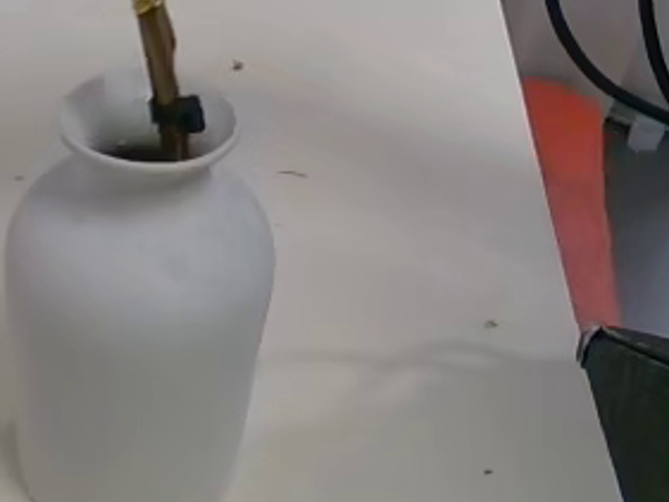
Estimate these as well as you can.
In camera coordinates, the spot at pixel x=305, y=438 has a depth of thirty-three centimetres.
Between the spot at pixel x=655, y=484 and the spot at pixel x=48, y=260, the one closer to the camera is the spot at pixel x=655, y=484.
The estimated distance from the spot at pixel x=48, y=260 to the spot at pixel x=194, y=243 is four centimetres.
